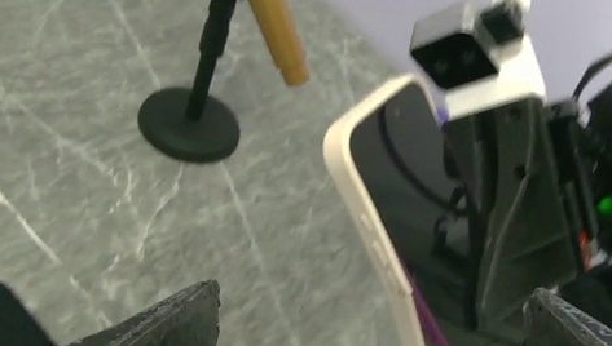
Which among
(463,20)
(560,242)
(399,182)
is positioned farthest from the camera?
(463,20)

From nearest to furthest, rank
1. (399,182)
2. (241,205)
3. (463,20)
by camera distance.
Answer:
1. (399,182)
2. (463,20)
3. (241,205)

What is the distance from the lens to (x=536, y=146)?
0.28 m

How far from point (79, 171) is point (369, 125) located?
17.43 inches

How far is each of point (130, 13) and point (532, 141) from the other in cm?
62.7

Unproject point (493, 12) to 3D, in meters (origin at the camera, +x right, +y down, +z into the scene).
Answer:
(0.102, -0.087, 0.299)

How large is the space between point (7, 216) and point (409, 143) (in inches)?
16.61

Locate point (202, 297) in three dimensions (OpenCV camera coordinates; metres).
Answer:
(-0.025, 0.031, 0.139)

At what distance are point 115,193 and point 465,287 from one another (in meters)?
0.42

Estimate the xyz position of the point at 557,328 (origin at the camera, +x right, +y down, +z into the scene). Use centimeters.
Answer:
(5.4, 3.3, 11.1)

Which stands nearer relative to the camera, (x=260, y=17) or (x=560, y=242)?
(x=560, y=242)

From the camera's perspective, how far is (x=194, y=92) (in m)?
0.63

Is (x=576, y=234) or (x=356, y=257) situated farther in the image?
(x=356, y=257)

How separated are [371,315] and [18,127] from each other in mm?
394

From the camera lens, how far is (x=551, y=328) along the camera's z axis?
0.11 metres

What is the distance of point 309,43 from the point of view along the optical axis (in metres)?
0.88

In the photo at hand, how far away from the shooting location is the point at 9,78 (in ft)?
2.08

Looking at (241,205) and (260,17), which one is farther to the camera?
(241,205)

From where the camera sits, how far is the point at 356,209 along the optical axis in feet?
0.68

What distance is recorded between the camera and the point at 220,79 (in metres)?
0.75

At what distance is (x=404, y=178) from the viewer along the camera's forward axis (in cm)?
22.4

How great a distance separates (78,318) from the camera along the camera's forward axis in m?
0.48

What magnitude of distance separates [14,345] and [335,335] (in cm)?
26.9
